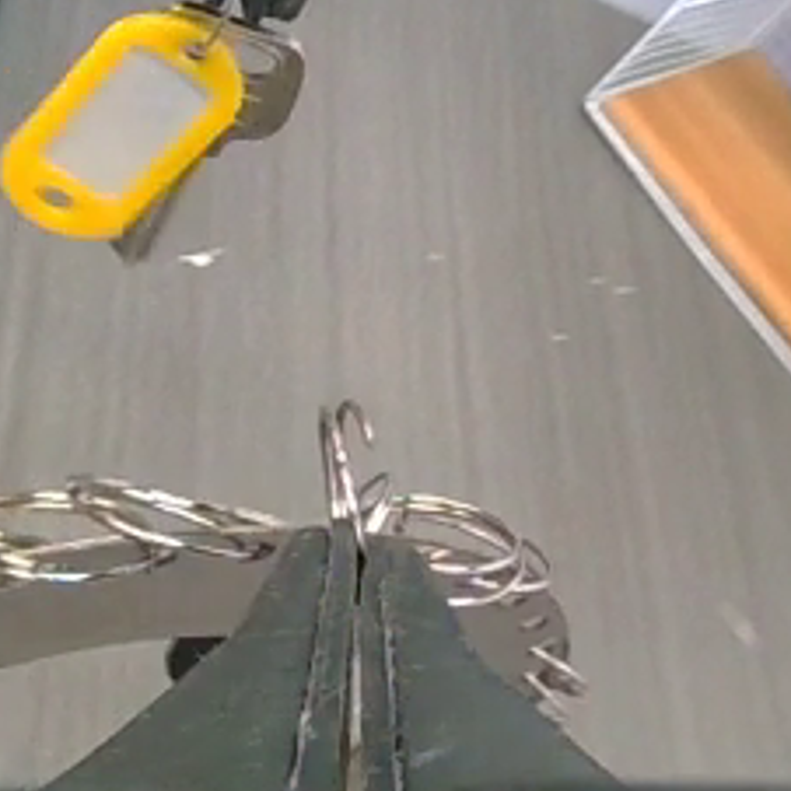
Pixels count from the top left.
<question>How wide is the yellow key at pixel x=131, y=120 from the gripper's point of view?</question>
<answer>0.9 inches</answer>
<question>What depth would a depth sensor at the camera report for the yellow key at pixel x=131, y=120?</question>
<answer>7.7 inches</answer>
